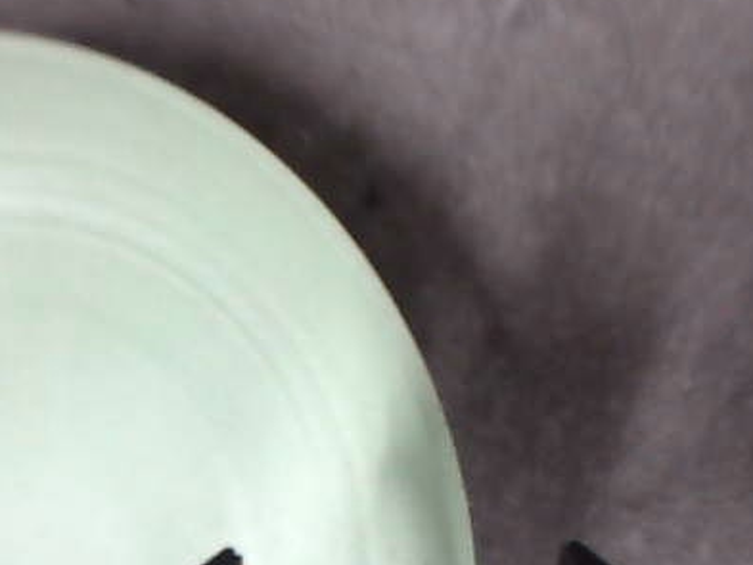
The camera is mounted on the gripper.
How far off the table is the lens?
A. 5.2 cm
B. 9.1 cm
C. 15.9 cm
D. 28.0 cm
C. 15.9 cm
